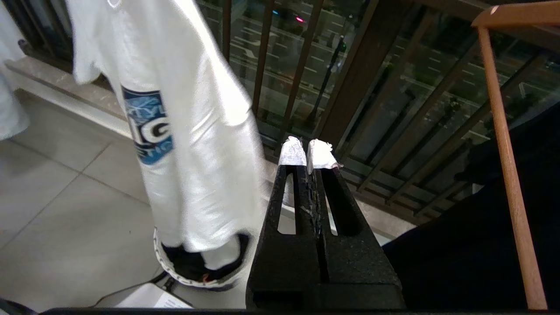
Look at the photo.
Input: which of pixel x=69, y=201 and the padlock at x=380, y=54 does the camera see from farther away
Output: This image doesn't seem to have a padlock in it.
